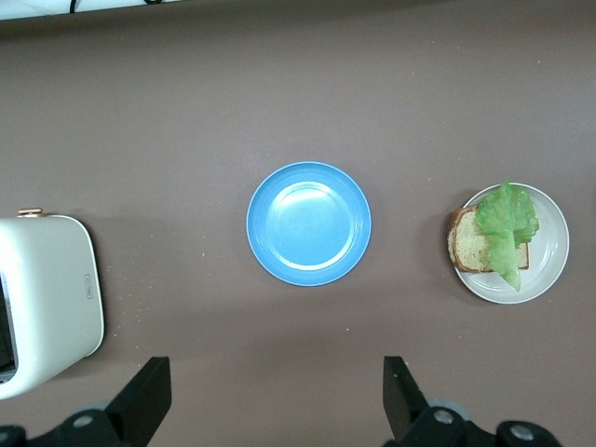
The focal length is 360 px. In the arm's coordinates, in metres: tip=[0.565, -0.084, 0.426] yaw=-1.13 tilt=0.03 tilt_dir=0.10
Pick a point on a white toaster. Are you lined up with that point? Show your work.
White toaster: at (50, 298)
Spot straight below the gripper: (292, 250)
Offset right in the image ≈ -0.313 m
Offset up in the image ≈ -0.042 m
Image right, in the arm's axes = (cos(yaw), sin(yaw)) = (cos(-1.13), sin(-1.13)) = (0.427, -0.904)
Image up, in the arm's axes = (-sin(yaw), cos(yaw)) = (0.904, 0.427)
Move = offset right * image right + offset up * image up = -0.313 * (0.427, -0.904) + (-0.042) * (0.904, 0.427) = (-0.172, 0.265) m
New position = tip + move = (0.565, -0.084) + (-0.172, 0.265) = (0.393, 0.181) m
Distance to move = sqrt((-0.172)^2 + 0.265^2) = 0.316 m
Lined up (within 0.02 m)? 0.316 >= 0.02, so no
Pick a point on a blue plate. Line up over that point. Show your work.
Blue plate: at (309, 211)
Spot straight below the gripper: (292, 250)
Offset right in the image ≈ 0.029 m
Offset up in the image ≈ 0.062 m
Image right, in the arm's axes = (cos(yaw), sin(yaw)) = (cos(-1.13), sin(-1.13)) = (0.427, -0.904)
Image up, in the arm's axes = (-sin(yaw), cos(yaw)) = (0.904, 0.427)
Move = offset right * image right + offset up * image up = 0.029 * (0.427, -0.904) + 0.062 * (0.904, 0.427) = (0.068, 0.000) m
New position = tip + move = (0.565, -0.084) + (0.068, 0.000) = (0.633, -0.084) m
Distance to move = sqrt(0.068^2 + 0.000^2) = 0.068 m
Lined up already (within 0.02 m)? 0.068 >= 0.02, so no
